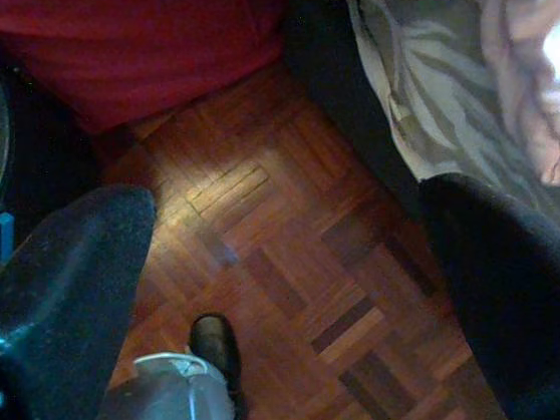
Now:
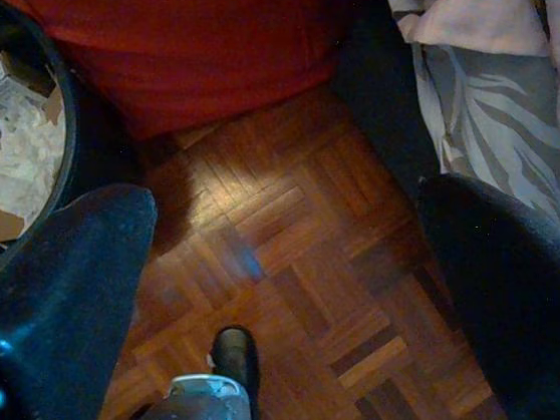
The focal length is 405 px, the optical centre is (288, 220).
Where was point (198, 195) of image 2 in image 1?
[160, 186]
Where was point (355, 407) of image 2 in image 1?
[340, 381]
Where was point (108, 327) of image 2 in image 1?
on the gripper
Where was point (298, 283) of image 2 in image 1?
[270, 264]
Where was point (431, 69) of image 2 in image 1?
[369, 27]
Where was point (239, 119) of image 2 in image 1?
[194, 105]
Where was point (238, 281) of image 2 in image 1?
[209, 268]
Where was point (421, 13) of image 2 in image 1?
out of view
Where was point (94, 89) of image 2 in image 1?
[34, 80]
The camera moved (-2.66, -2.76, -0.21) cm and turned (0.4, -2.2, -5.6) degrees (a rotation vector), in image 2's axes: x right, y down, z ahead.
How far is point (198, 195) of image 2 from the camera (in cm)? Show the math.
In image 1: (160, 186)
Lens distortion: small
Corrected for the turn = (160, 186) rotated by (-0.4, 2.2, 5.6) degrees = (181, 178)
Disparity in x = 181 − 198 = -17 px
Pixels from centre = 181 − 288 = -107 px
Depth = (focal length × move right − pixels from centre × move ahead) ÷ disparity = (405 × (-2.66) − (-107) × (-0.21)) ÷ (-17) = (-1077.3 − 22.47) ÷ (-17) = -1099.77 ÷ (-17) = 64.7 cm
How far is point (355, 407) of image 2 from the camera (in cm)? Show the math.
In image 1: (340, 381)
Lens distortion: small
Corrected for the turn = (340, 381) rotated by (-0.4, 2.2, 5.6) degrees = (340, 390)
Disparity in y = 390 − 407 = -17 px
Pixels from centre = 390 − 220 = 170 px
Depth = (focal length × move down − pixels from centre × move ahead) ÷ disparity = (405 × (-2.76) − 170 × (-0.21)) ÷ (-17) = (-1117.8 − (-35.7)) ÷ (-17) = -1082.1 ÷ (-17) = 63.7 cm
